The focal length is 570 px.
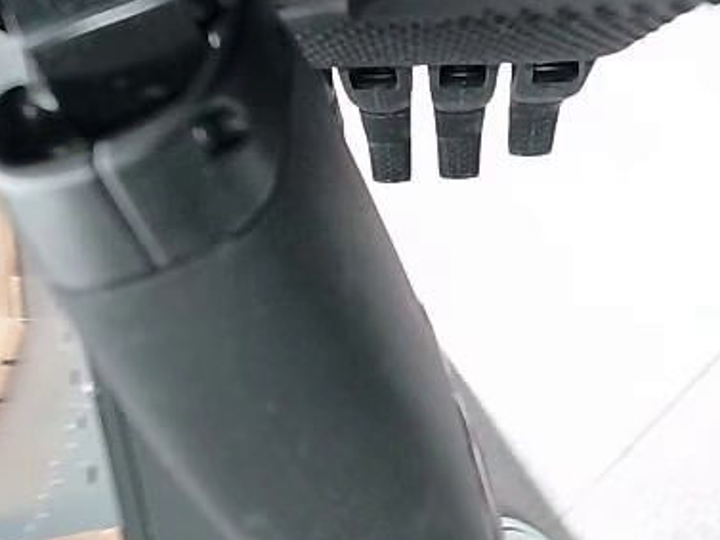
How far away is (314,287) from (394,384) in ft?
0.054

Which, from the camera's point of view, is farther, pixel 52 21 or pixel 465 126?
pixel 465 126

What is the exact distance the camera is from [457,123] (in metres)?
0.145

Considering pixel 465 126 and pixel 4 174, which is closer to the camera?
pixel 4 174

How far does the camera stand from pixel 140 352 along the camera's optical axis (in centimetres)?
5.7

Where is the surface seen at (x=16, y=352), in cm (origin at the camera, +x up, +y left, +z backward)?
(-8.6, 36.7, -63.4)

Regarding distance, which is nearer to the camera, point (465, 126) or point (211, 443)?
point (211, 443)

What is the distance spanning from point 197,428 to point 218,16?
0.134 feet

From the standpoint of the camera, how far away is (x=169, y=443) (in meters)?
0.063

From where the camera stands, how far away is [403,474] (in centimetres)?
7.0

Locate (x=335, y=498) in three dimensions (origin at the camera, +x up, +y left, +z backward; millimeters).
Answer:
(-26, 3, -68)

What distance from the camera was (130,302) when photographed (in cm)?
5.4

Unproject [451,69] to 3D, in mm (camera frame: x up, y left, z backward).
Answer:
(39, -17, -107)

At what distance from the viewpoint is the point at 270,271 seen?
56mm

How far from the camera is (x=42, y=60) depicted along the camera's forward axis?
48mm

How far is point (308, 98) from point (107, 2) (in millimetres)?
19

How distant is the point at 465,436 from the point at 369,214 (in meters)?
0.036

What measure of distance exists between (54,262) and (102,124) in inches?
0.52

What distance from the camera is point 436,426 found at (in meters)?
0.072

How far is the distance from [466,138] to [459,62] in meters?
0.070

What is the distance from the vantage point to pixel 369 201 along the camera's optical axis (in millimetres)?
66
